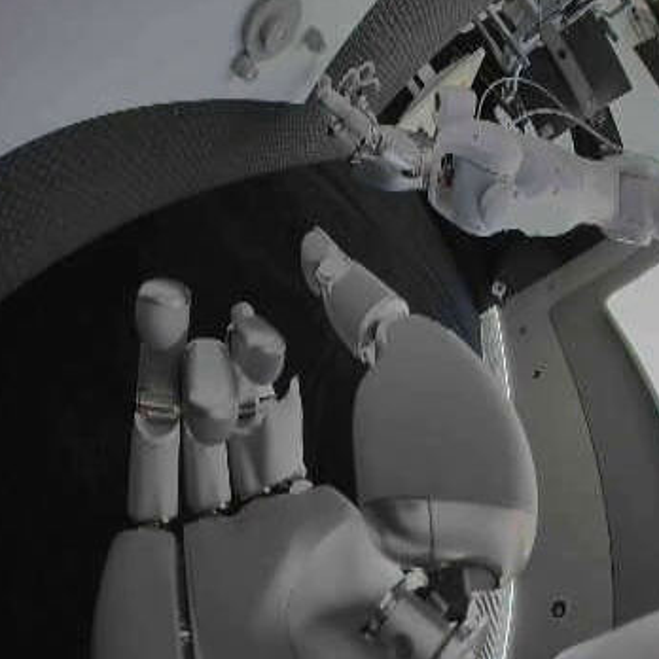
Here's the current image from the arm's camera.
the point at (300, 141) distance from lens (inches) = 16.9
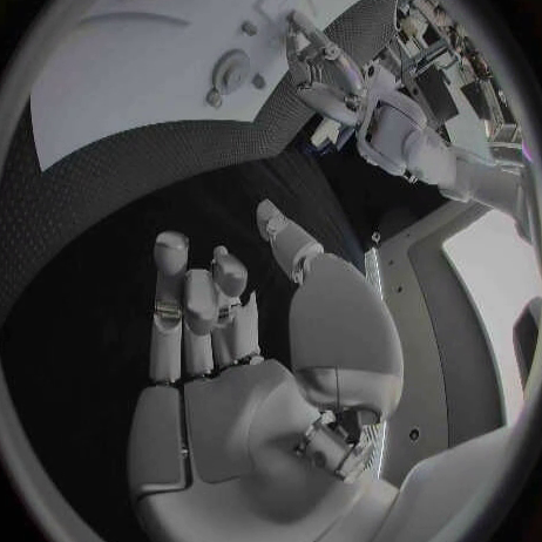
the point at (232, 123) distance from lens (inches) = 10.6
